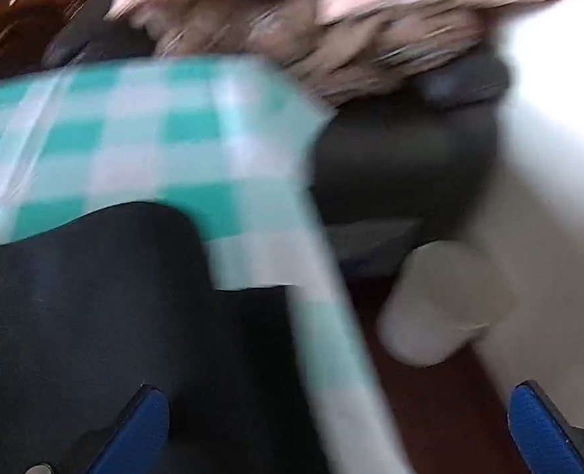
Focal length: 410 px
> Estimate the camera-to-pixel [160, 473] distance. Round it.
Somewhere near 10 centimetres.
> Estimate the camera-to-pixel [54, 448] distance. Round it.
Somewhere near 10 centimetres.
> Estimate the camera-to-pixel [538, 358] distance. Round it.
Somewhere near 71 centimetres.
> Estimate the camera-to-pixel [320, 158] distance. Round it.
Somewhere near 63 centimetres.
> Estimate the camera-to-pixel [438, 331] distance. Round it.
Somewhere near 77 centimetres.
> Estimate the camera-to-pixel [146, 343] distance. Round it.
Somewhere near 12 centimetres.
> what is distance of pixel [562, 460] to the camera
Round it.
Roughly 7 centimetres from the viewpoint.
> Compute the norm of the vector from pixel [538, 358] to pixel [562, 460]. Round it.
Estimated: 81 centimetres.
